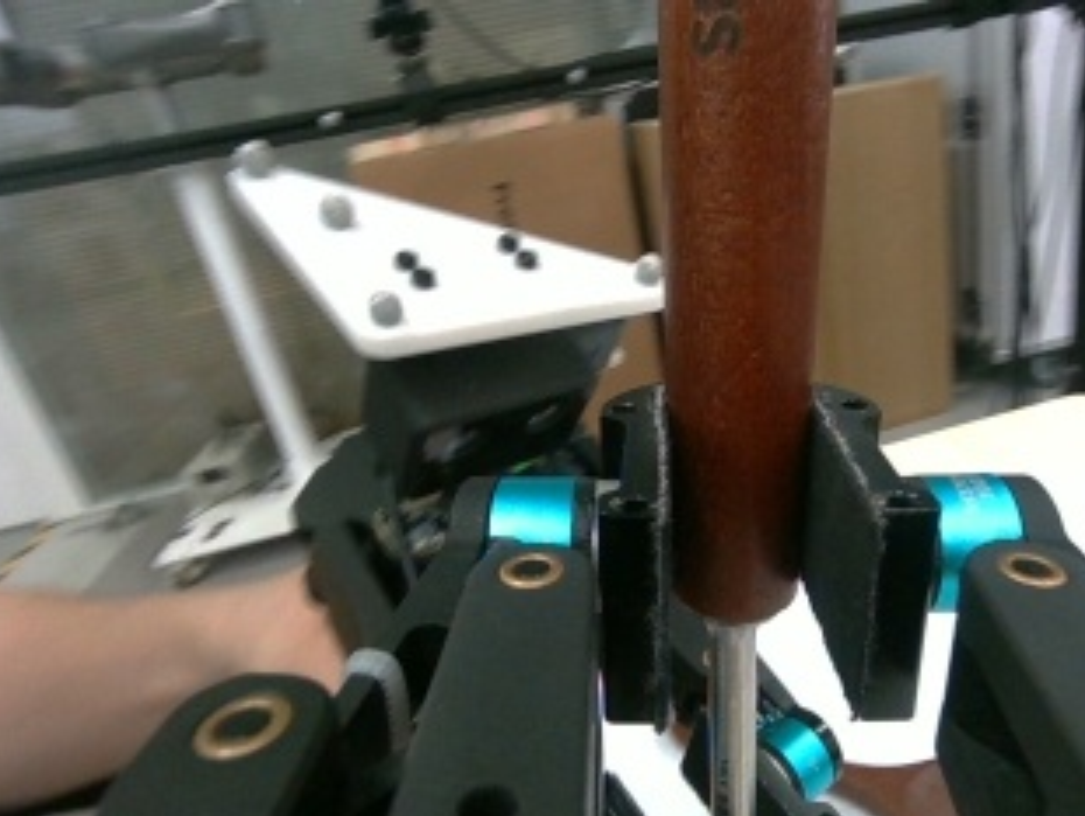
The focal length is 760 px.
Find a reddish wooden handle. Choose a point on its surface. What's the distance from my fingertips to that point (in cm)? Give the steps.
Where the fingertips would meet: at (715, 476), depth ≈ 11.2 cm
Reddish wooden handle: at (743, 47), depth ≈ 7.8 cm
Forward = object depth − fingertip depth = 7.8 − 11.2 = -3.4 cm
Right of the fingertips ≈ 0.0 cm
Down from the fingertips ≈ -4.7 cm
Total distance = √(forward² + right² + down²) = √((-3.4)² + 0.0² + (-4.7)²) = 5.8 cm
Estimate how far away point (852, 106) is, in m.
1.837
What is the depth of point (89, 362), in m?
2.413
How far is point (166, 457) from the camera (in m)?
2.575
